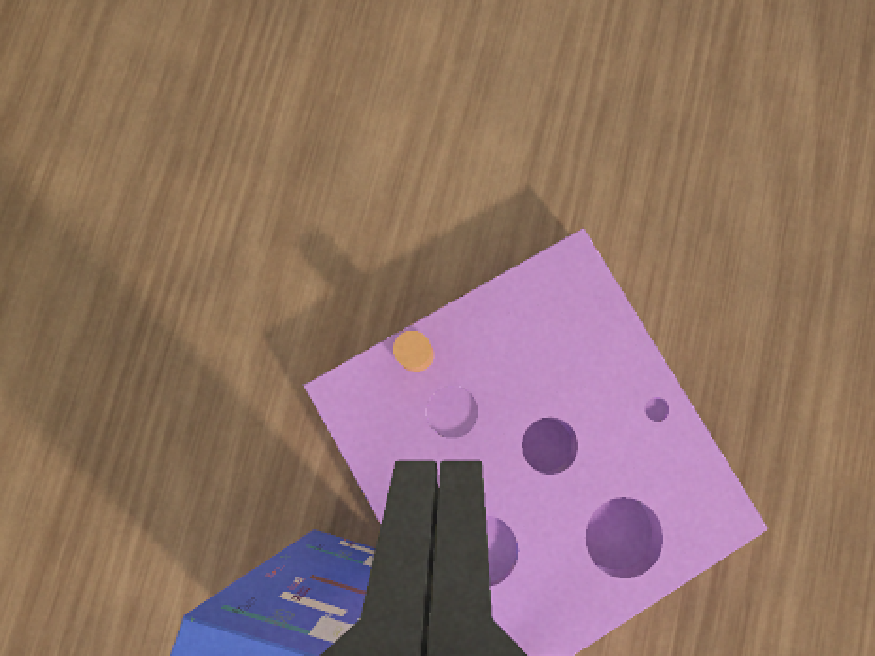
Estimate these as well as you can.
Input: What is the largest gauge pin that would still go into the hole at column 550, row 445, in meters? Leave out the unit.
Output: 0.032
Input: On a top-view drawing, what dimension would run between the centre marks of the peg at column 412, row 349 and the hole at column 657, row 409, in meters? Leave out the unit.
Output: 0.142
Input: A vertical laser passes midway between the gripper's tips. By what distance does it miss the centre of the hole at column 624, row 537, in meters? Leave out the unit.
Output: 0.105
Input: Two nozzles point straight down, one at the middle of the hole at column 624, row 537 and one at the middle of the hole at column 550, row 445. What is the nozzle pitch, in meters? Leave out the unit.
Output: 0.066
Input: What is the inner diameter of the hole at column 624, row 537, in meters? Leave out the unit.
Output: 0.044
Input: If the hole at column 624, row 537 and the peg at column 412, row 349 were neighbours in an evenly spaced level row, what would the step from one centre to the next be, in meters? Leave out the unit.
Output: 0.156
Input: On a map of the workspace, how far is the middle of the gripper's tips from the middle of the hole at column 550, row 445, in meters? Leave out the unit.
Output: 0.053
